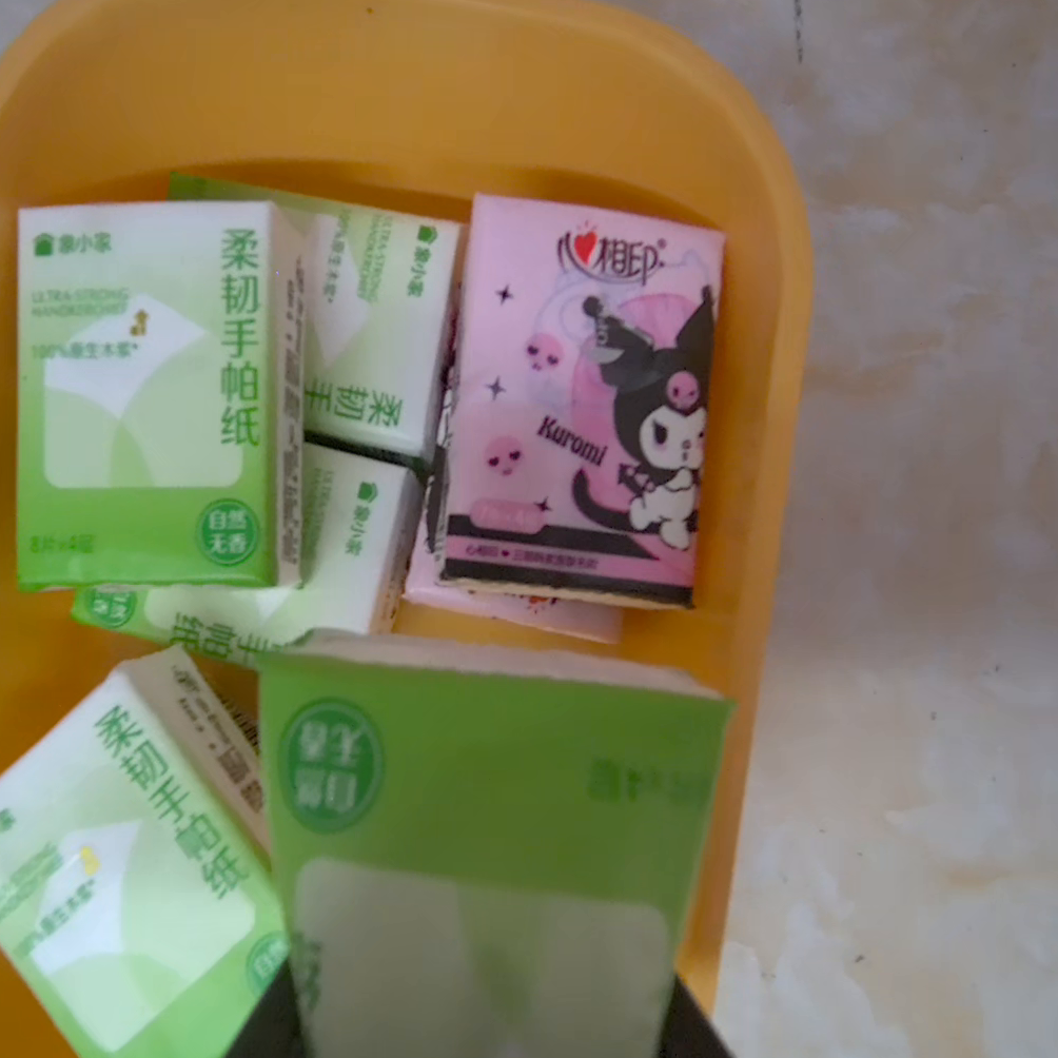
1. is the pink pack seen at (579,411) narrow enough for a gripper opening of 0.9 inches? Write 1 for yes and 0 for no.
0
2. For the green-and-white pocket tissue pack seen at (101,859), the stationary target, which direction must the pink pack seen at (579,411) be moved horizontally in the image?
left
3. In image coordinates, must the green-and-white pocket tissue pack seen at (101,859) move up or down to reach the pink pack seen at (579,411)?
up
4. Which horizontal direction does the dark cartoon character seen at (657,379) take toward the green-and-white pocket tissue pack seen at (101,859) in this image, right or left?
left
5. Taking the pink pack seen at (579,411) as the reference point, is the green pack seen at (157,288) to the right or to the left in the picture?
left
